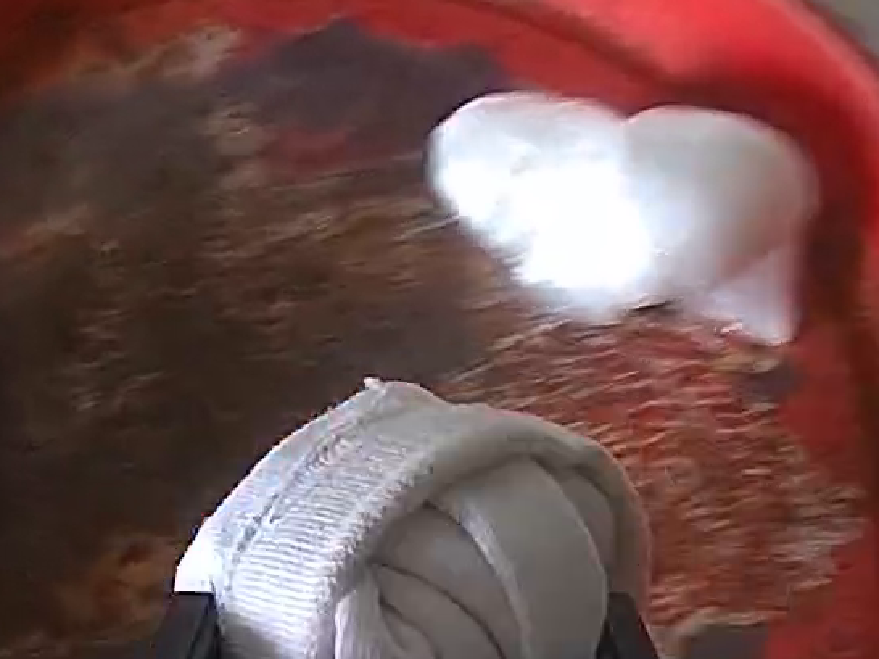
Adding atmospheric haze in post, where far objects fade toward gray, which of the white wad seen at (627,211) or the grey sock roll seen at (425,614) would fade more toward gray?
the white wad
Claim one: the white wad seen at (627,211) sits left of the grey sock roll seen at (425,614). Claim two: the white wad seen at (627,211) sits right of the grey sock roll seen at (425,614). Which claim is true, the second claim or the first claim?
the second claim
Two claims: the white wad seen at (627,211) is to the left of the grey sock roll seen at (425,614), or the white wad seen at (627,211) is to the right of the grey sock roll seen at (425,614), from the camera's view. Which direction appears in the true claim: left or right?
right
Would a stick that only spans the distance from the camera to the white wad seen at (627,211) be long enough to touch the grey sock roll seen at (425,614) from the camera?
yes
